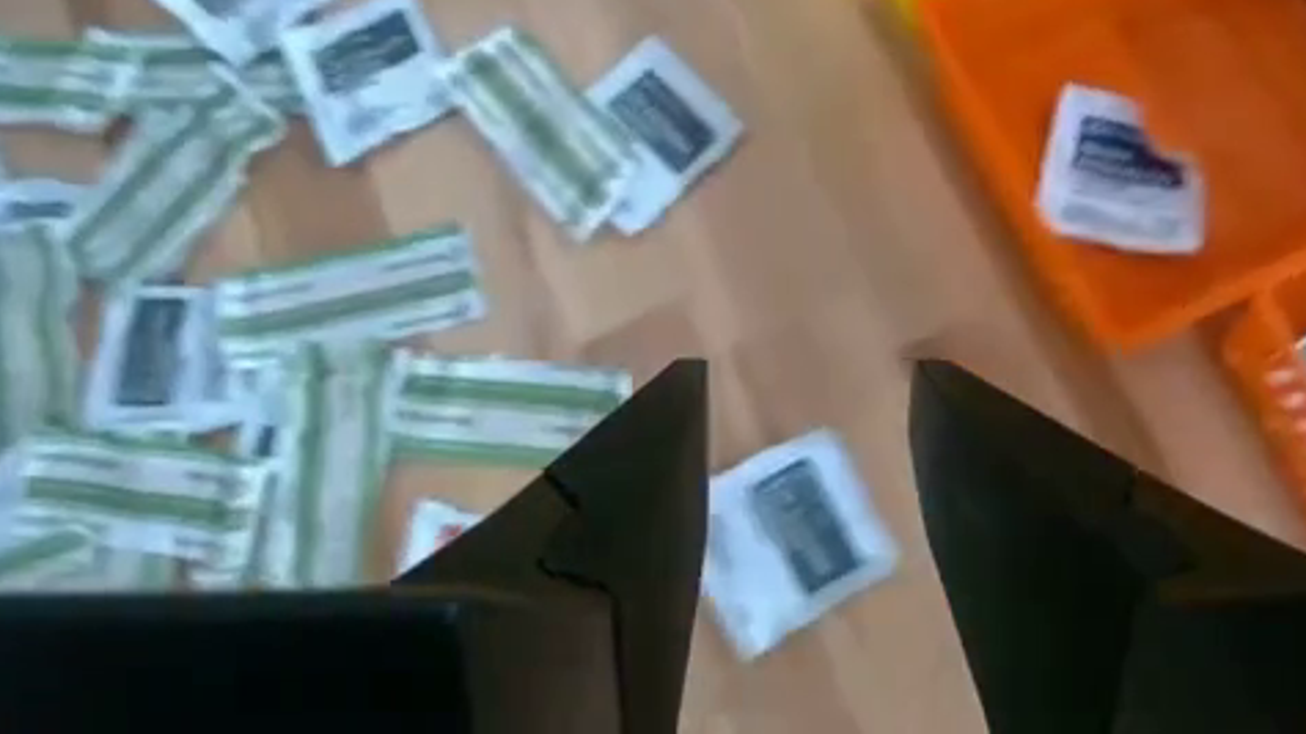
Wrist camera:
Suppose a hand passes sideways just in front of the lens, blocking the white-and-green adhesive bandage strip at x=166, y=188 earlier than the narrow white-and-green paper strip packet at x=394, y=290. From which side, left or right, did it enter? left
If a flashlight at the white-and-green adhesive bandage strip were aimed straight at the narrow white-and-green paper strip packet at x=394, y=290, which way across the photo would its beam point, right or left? right
